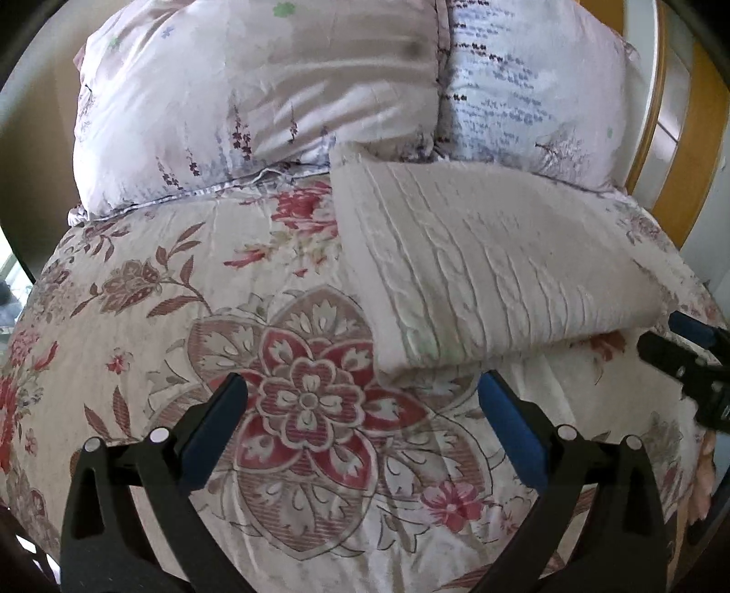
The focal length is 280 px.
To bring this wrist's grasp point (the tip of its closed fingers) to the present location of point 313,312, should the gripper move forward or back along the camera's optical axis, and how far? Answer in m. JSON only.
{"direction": "forward", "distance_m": 0.046}

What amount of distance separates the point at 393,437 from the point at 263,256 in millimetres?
164

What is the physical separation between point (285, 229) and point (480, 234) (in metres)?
0.164

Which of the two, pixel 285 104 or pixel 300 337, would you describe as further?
pixel 285 104

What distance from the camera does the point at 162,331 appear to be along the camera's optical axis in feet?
0.532

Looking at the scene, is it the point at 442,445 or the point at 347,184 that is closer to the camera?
the point at 442,445

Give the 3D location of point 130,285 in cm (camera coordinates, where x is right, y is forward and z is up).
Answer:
(-21.1, 19.0, 1.3)

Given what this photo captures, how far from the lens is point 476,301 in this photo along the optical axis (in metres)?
0.132

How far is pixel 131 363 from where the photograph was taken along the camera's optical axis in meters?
0.142

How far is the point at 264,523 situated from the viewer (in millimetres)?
94

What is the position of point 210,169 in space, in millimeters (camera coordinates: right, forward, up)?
(-173, 260, 148)

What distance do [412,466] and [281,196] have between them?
10.67 inches

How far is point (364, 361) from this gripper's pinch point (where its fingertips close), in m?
0.024

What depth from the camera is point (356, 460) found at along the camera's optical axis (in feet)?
0.391

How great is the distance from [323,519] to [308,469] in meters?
0.027

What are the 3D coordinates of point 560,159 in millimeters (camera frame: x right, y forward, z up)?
(318, 329, 225)

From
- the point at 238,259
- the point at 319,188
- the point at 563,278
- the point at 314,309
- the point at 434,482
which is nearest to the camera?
the point at 434,482

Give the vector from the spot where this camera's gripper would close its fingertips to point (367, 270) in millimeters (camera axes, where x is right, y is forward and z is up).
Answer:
(3, 13, 49)

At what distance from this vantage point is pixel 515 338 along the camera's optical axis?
12.7 centimetres

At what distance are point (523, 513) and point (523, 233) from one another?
0.167 m

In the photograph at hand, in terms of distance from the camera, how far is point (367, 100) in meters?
0.250

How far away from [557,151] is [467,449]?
44.6 centimetres

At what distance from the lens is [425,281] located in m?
0.135

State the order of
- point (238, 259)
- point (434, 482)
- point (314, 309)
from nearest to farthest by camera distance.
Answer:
1. point (434, 482)
2. point (314, 309)
3. point (238, 259)

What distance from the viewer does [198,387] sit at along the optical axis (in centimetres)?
13.8

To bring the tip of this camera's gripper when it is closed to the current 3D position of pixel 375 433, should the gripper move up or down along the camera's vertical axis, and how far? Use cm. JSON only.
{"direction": "down", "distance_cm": 3.2}

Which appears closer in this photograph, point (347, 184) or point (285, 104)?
point (347, 184)
